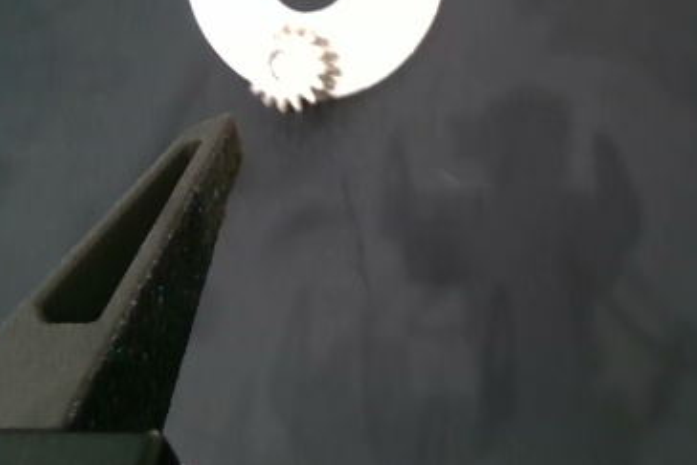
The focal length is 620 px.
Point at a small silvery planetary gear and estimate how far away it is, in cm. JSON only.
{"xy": [295, 83], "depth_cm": 30.8}
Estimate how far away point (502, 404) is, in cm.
33.5
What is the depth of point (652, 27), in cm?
30.5
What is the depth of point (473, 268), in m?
0.331
